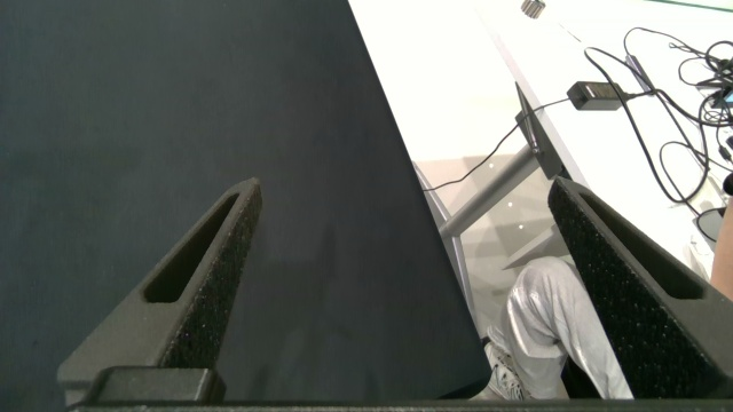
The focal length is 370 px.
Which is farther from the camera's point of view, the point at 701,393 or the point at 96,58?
the point at 96,58

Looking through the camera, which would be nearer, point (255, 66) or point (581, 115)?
point (255, 66)

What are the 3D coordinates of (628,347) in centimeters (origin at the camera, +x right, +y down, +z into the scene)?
(6.0, 3.3, 8.6)

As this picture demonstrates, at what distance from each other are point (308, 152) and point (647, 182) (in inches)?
23.83

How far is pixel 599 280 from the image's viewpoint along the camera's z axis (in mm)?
97

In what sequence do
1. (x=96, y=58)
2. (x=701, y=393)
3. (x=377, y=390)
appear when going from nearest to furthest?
(x=701, y=393)
(x=377, y=390)
(x=96, y=58)

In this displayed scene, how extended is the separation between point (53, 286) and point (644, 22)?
1337mm

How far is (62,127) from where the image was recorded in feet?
1.314

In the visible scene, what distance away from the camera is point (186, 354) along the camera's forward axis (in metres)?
0.075

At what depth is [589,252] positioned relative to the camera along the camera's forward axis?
0.335 ft

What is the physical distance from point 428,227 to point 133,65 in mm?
422

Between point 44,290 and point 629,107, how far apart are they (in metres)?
0.976

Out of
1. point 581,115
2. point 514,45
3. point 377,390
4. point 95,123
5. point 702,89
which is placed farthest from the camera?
point 702,89

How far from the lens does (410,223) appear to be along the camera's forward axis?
46.8cm

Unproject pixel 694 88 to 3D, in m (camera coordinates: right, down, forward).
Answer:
(0.778, -0.285, 0.890)

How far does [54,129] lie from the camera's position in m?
0.397

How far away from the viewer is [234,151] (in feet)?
1.463

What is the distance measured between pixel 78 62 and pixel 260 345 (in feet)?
1.315

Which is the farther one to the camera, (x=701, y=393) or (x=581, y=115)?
(x=581, y=115)

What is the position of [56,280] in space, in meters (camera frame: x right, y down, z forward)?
(-0.286, 0.067, 0.335)

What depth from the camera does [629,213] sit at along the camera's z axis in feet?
2.000

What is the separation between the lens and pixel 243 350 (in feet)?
1.154

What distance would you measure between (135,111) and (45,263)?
0.191 meters
